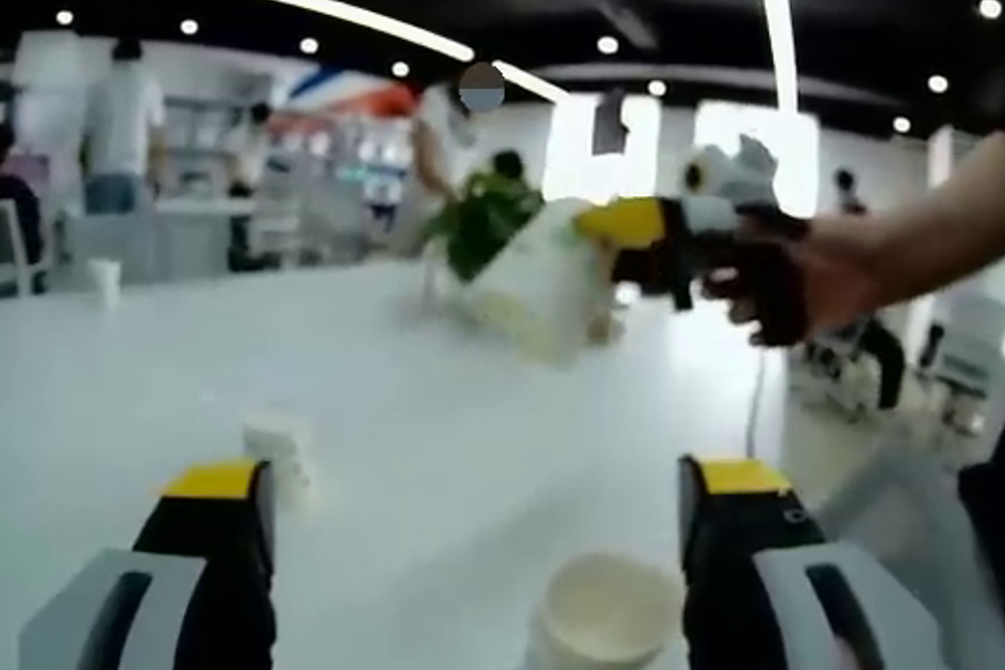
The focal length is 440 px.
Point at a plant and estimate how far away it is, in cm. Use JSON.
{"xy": [495, 205], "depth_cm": 81.6}
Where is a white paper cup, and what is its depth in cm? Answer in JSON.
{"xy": [611, 608], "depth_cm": 16.2}
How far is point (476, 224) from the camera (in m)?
0.823
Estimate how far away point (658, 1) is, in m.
2.963
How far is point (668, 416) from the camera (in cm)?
55.5
